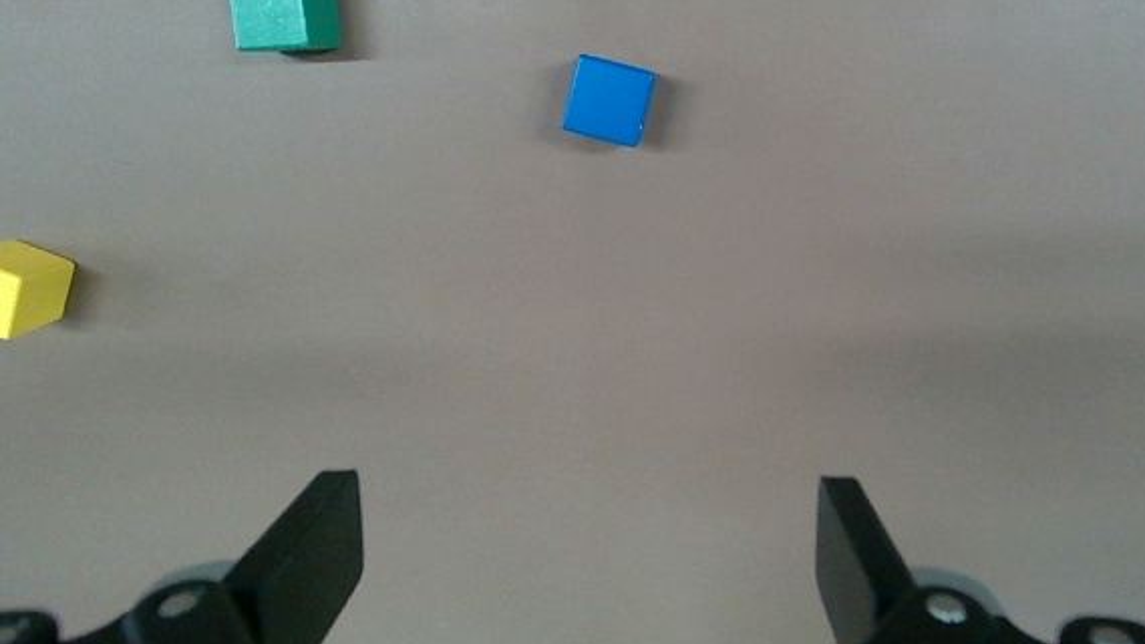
Operator: Rotating the image by a half turn, which half holds the yellow cube at (33, 274), right or left?
Robot: Right.
Operator: If you cut the photo vertically between the block at (610, 93) and the yellow cube at (33, 274), would the yellow cube at (33, 274) be on the right-hand piece?
Robot: No.
Operator: Which of the yellow cube at (33, 274) or the block at (610, 93) leaves more empty space between itself and the top of the image?
Robot: The yellow cube.
